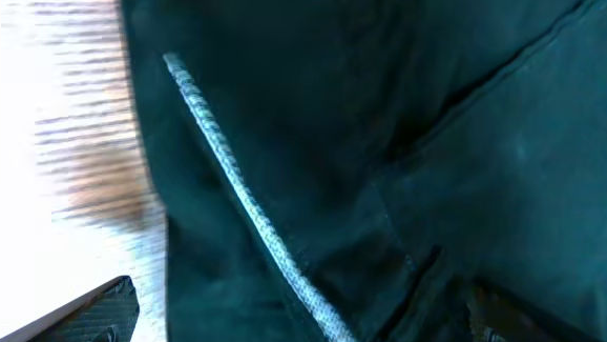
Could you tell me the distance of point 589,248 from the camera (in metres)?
0.212

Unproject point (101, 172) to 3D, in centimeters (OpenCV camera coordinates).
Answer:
(-5.9, 0.0, 10.0)

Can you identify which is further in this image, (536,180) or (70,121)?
(536,180)

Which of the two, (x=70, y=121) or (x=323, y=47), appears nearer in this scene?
(x=70, y=121)

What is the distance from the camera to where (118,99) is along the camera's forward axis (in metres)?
0.095

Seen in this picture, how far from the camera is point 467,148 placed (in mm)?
157

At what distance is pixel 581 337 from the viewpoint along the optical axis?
62 mm

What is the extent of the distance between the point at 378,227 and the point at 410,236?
0.82 inches

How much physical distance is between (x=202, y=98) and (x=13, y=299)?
8.4 centimetres

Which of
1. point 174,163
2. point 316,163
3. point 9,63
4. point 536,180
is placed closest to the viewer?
point 9,63

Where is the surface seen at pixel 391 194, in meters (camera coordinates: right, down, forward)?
(0.038, 0.010, 0.149)

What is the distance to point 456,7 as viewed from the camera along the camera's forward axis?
0.426 ft

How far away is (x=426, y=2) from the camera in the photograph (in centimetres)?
12.4

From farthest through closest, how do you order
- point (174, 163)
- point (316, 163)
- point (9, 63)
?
point (316, 163) > point (174, 163) > point (9, 63)

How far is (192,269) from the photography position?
0.122m

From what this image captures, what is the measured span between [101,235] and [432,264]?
14.6cm

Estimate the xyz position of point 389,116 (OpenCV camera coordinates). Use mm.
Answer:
(34, -21, 134)

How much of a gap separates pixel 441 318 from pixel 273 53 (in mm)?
157

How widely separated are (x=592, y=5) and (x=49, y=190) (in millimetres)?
231

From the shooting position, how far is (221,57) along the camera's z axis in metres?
0.102

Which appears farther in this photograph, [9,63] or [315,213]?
[315,213]

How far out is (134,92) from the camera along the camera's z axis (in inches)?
3.77

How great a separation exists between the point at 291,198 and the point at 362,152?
34 mm
